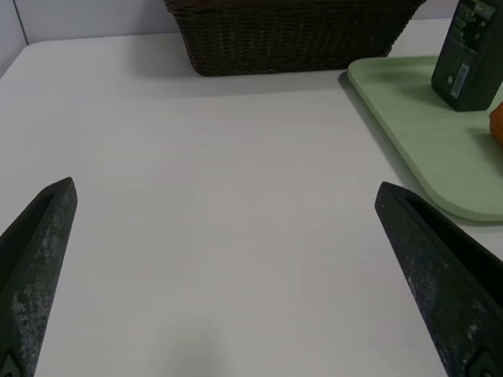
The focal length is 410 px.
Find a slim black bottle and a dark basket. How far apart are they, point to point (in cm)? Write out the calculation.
Slim black bottle: pixel (495, 10), depth ~ 34.0 cm
Dark basket: pixel (266, 23), depth ~ 42.7 cm
Difference across the image ~ 18.1 cm
Depth difference = 42.7 - 34.0 = 8.7 cm
Distance = sqrt(difference across the image**2 + depth difference**2) = sqrt(18.1**2 + 8.7**2) = 20.1 cm
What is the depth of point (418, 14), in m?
0.600
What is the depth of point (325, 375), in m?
0.215
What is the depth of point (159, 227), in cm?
30.5
